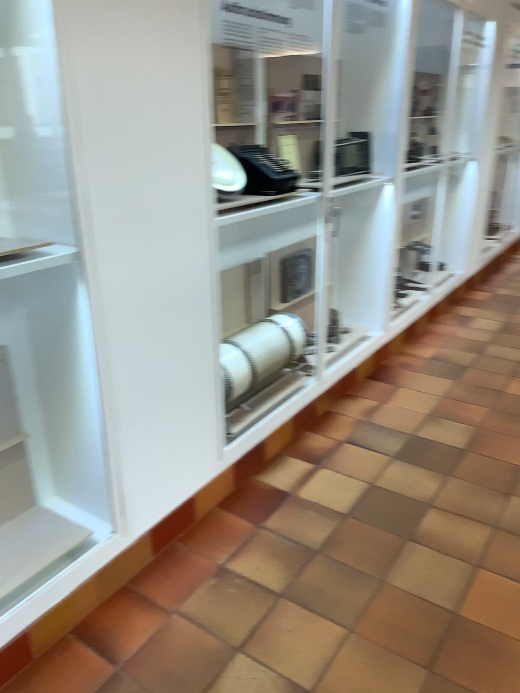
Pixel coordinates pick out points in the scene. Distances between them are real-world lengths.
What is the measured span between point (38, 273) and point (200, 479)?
1016 mm

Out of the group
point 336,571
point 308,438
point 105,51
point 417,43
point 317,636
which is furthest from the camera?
point 417,43

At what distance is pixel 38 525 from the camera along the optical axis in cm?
196

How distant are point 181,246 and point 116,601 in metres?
1.21

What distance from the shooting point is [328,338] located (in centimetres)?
365

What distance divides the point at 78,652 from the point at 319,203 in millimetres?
2428

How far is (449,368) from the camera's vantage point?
3.62m

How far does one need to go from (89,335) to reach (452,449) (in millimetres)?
1819

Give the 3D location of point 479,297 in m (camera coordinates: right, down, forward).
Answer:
(1.89, -0.35, 4.94)

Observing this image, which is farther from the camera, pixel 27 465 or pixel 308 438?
pixel 308 438

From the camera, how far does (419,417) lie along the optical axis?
3037 mm

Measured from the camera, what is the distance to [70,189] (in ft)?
5.26

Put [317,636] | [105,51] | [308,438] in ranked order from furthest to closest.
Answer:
[308,438]
[317,636]
[105,51]

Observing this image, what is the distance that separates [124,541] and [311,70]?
8.86 ft

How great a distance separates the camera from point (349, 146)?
325 centimetres

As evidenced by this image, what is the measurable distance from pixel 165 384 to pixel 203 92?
0.97 metres

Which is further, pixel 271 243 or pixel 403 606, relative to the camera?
pixel 271 243

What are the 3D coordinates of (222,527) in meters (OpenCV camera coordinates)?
(-0.14, 0.73, 2.24)

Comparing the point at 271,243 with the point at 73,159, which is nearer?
the point at 73,159

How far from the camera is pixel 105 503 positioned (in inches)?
77.7

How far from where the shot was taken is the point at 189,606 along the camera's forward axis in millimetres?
1871

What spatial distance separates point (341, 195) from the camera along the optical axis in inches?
134

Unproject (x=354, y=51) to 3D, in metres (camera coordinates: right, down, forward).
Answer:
(0.53, -1.59, 3.19)
